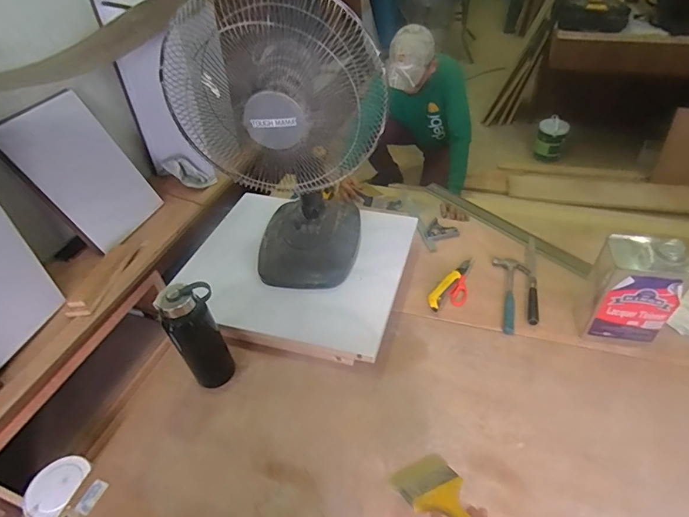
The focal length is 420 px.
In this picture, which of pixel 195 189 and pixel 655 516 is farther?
pixel 195 189

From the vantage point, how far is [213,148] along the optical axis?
0.907 metres

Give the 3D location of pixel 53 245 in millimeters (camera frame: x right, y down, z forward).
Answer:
(-1050, -45, 1609)

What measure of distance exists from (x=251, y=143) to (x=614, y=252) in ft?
2.571

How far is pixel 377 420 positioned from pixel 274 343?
285 millimetres

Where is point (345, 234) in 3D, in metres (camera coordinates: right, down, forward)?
(0.006, -0.060, 1.059)

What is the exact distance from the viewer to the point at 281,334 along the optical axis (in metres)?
0.944

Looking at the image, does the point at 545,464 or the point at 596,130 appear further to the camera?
the point at 596,130

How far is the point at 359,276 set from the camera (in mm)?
994

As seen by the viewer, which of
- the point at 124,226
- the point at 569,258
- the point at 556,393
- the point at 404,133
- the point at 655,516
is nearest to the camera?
the point at 655,516

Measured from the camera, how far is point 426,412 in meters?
0.842

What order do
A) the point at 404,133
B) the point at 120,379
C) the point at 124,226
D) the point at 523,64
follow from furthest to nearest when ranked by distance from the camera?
the point at 523,64, the point at 404,133, the point at 124,226, the point at 120,379

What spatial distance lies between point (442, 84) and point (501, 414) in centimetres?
129.6

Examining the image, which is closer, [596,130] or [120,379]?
[120,379]

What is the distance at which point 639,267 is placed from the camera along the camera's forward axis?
2.548 feet

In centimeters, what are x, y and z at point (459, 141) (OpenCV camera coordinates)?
(47.8, -48.1, 169.6)

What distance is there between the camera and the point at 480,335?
95.0cm

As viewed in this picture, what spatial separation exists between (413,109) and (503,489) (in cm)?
161.2

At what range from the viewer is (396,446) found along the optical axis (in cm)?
80.7

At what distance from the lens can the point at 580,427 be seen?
2.602 feet

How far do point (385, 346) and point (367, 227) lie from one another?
0.319 metres

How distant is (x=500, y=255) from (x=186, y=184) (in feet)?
4.243

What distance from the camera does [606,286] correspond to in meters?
0.819
